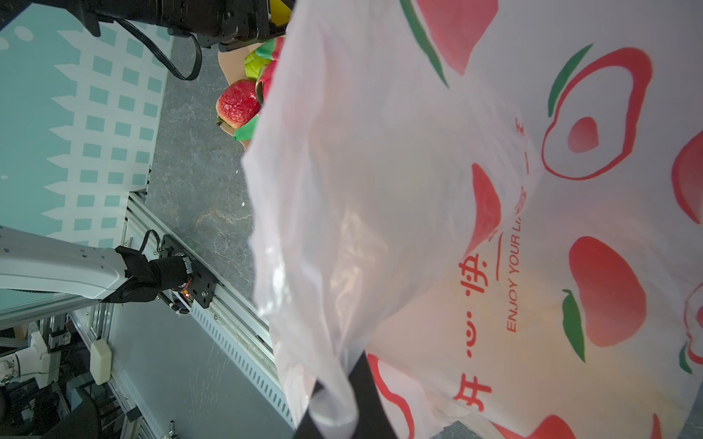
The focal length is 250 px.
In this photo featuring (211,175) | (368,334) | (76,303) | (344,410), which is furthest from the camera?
(76,303)

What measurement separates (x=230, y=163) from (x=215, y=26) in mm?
257

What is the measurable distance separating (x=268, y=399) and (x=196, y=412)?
245 mm

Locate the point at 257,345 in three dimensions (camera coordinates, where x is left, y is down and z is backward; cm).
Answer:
(16.4, 23.3, -45.4)

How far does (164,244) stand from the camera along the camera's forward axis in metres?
0.570

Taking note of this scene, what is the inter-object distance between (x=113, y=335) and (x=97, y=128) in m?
0.576

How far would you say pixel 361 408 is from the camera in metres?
0.060

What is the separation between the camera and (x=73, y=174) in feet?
1.871

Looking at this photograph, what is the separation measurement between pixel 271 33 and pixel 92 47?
53.3cm

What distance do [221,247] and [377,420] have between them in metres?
0.506

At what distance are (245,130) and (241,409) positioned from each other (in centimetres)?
49.1

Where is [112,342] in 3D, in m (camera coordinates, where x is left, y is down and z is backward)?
(0.714, 0.376, -0.749)

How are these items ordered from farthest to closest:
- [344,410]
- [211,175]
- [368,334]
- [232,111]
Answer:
[211,175] → [232,111] → [368,334] → [344,410]

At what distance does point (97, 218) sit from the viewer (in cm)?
63.8

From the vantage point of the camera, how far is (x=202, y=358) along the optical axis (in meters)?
0.535

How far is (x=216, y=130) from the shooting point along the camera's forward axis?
49.3cm

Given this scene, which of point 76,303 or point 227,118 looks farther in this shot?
point 76,303

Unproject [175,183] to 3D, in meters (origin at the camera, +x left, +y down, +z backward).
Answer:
(0.395, -0.060, -0.568)

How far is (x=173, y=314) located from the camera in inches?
23.09

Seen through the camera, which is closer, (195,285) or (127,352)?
(195,285)

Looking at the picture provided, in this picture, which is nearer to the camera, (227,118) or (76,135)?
(227,118)

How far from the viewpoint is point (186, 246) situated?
55.1 centimetres

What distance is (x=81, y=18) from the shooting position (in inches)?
7.71
